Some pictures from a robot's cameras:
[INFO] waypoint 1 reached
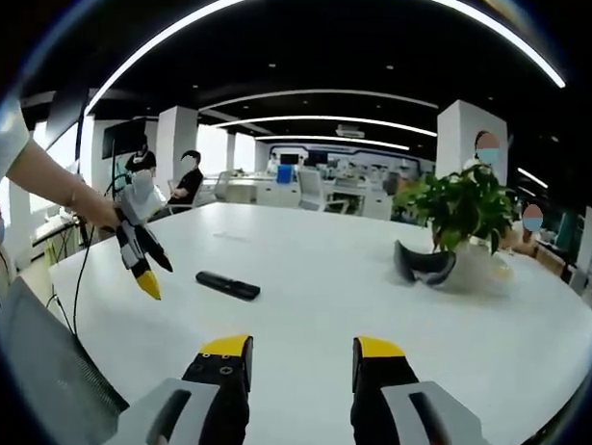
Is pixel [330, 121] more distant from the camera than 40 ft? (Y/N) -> N
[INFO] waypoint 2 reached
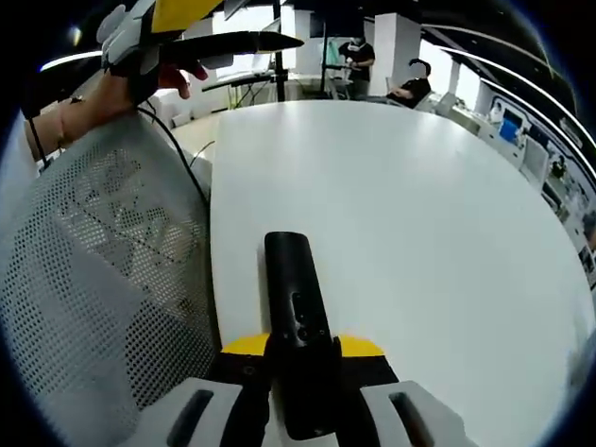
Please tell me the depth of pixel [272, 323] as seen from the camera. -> roughly 0.4 ft
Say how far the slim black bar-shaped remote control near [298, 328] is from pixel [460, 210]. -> roughly 0.9 ft
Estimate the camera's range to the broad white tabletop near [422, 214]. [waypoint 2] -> roughly 0.7 ft
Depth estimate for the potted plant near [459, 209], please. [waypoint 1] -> roughly 1.2 ft
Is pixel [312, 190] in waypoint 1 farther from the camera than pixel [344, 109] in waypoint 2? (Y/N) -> Y
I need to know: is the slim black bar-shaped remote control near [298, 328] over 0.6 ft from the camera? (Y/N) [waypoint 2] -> N
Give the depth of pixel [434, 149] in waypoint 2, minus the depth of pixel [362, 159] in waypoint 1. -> -14.6 ft
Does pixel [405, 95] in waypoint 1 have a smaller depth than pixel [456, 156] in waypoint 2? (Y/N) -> N
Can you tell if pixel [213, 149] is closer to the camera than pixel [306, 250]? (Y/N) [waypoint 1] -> N
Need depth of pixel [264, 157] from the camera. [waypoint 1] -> roughly 17.5 ft
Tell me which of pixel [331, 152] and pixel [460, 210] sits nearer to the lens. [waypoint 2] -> pixel [460, 210]
